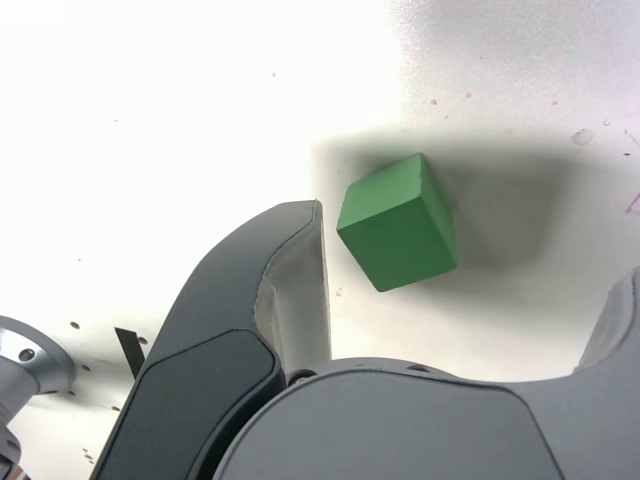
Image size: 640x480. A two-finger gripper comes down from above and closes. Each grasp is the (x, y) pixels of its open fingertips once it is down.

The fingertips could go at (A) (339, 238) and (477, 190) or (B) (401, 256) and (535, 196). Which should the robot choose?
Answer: A

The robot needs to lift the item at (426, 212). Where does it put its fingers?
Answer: [[320, 168], [492, 225]]

